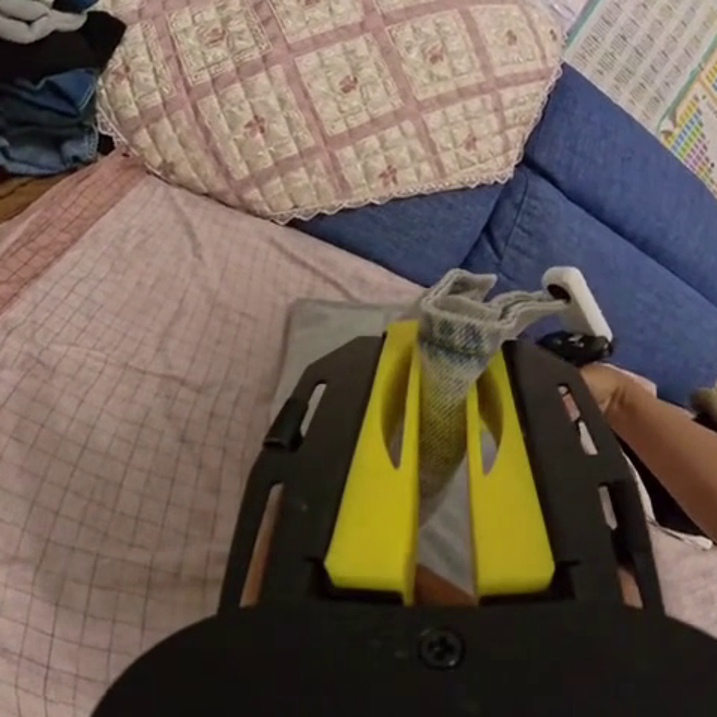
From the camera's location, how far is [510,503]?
7.2cm

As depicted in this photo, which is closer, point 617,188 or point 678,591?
point 678,591

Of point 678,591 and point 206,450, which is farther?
point 678,591

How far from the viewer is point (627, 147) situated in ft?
3.560

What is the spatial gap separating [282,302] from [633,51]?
73.98 inches

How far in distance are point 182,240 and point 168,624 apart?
2.188 feet

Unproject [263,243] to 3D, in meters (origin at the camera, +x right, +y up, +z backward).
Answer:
(-0.214, 0.246, -0.904)

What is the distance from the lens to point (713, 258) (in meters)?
1.291

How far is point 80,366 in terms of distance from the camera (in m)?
0.488

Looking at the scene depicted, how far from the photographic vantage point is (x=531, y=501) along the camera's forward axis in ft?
0.234

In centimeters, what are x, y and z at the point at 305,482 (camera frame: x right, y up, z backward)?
(-1.1, -2.4, -8.1)

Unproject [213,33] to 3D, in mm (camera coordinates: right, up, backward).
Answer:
(-366, 707, -764)

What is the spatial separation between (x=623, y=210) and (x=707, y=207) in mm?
521

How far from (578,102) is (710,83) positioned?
1211 millimetres

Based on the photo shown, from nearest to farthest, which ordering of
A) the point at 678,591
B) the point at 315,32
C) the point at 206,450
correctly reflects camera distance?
the point at 206,450
the point at 678,591
the point at 315,32

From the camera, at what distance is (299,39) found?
78.9cm

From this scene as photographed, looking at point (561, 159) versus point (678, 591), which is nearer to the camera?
point (678, 591)

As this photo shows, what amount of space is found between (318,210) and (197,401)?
0.599 metres

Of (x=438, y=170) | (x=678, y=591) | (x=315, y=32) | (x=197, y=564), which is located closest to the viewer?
(x=197, y=564)

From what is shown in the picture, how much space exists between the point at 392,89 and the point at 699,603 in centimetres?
136.5

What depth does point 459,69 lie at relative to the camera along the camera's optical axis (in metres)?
0.873

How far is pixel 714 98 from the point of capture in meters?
1.348

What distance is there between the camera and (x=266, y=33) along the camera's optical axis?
77.6 centimetres
